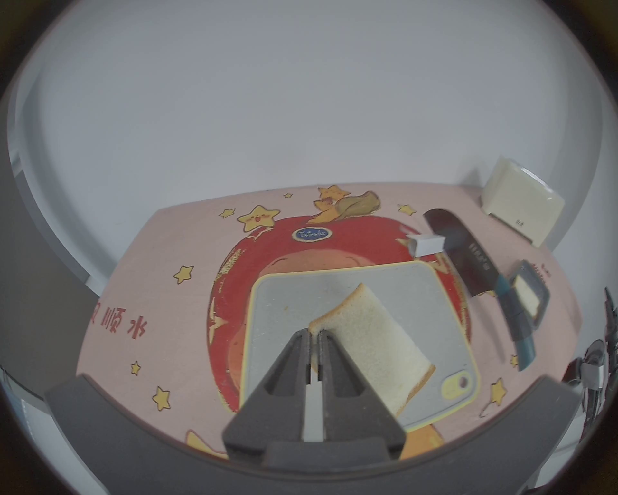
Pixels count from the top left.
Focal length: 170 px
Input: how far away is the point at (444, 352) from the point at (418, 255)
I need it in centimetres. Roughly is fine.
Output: approx 15 centimetres
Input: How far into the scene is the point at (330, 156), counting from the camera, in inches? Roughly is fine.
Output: 15 inches from the camera.
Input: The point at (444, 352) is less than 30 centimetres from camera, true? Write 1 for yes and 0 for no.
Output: 1
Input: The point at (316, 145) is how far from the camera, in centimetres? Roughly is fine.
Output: The point at (316, 145) sits about 35 centimetres away.
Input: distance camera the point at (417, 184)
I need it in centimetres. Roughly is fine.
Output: About 43 centimetres.
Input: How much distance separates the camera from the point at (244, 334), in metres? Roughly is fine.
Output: I'd say 0.17 metres.
